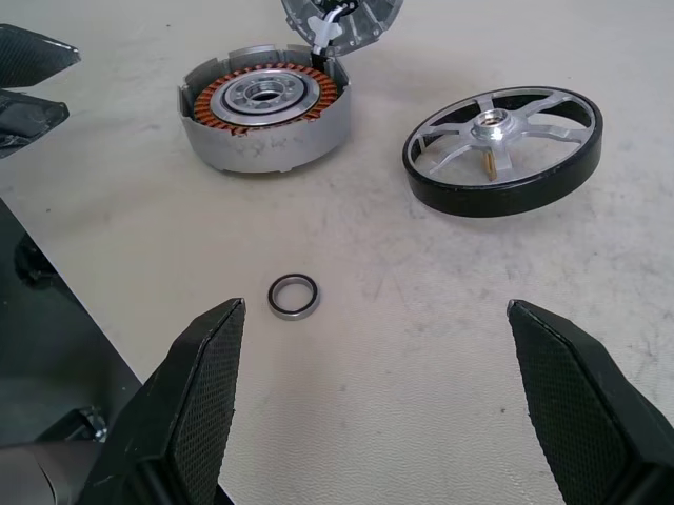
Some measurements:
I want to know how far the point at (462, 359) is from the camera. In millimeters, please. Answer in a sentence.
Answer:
The estimated depth of the point at (462, 359) from the camera is 144 millimeters.
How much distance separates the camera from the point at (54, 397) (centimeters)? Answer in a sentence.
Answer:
Seen from the camera, the point at (54, 397) lies at a depth of 77.9 centimeters.
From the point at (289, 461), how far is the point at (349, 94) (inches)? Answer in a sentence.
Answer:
distance from the point at (289, 461) to the point at (349, 94) is roughly 6.8 inches
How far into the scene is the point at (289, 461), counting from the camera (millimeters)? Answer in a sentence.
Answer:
The depth of the point at (289, 461) is 127 millimeters.
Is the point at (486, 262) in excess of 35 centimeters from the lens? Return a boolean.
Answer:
false
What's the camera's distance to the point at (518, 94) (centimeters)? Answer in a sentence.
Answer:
The depth of the point at (518, 94) is 20.2 centimeters.
